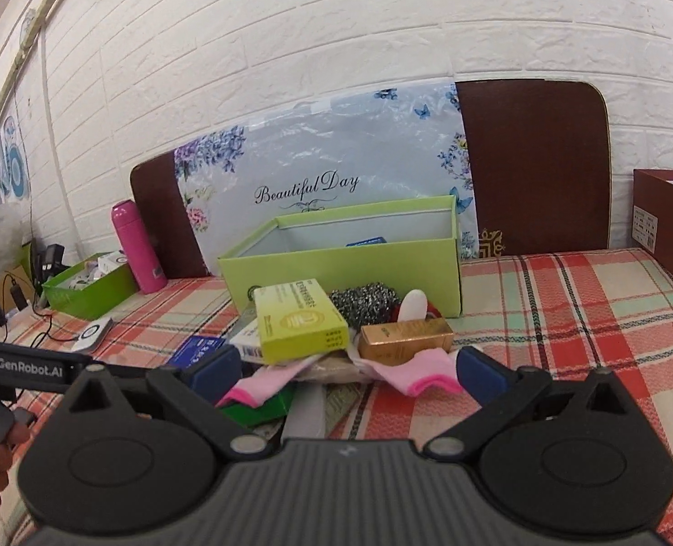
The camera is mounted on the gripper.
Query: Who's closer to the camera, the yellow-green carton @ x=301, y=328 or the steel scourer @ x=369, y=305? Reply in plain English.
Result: The yellow-green carton.
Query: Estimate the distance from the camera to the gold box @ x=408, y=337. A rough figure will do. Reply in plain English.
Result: I'd estimate 27 centimeters.
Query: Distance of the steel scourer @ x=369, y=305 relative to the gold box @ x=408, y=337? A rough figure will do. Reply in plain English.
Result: 5 centimeters or so.
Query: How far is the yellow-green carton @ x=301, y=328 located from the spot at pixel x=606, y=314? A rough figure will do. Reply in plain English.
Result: 30 centimeters
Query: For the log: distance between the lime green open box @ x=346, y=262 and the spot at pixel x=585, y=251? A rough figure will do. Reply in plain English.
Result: 35 centimeters or so.
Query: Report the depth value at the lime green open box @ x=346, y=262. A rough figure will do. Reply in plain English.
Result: 33 centimeters.
